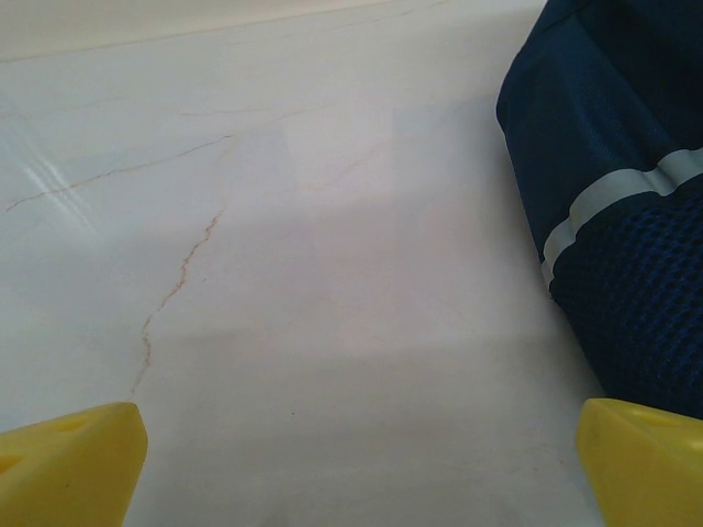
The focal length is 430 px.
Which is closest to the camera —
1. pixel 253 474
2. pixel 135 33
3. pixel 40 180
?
pixel 253 474

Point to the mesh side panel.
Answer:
[643, 298]

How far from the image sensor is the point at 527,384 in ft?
0.51

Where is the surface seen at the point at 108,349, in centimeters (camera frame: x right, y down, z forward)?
(-10.7, 3.9, 18.7)

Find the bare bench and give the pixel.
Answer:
(276, 276)

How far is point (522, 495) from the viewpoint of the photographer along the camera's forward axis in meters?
0.14

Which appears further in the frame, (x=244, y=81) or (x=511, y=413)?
(x=244, y=81)

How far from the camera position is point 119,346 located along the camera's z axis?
0.19 m

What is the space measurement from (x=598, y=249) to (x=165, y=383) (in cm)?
16.6

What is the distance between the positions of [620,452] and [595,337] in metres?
0.06

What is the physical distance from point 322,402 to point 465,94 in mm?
206

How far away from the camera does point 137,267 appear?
0.703 feet

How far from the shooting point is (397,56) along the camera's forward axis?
30.9 centimetres

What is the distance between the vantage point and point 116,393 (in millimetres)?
174

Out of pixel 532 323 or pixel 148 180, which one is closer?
pixel 532 323

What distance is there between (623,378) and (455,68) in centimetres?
23.2

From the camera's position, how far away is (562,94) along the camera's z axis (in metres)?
0.16

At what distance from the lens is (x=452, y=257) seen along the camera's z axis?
195 millimetres

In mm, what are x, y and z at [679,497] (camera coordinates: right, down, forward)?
(50, 36, 66)
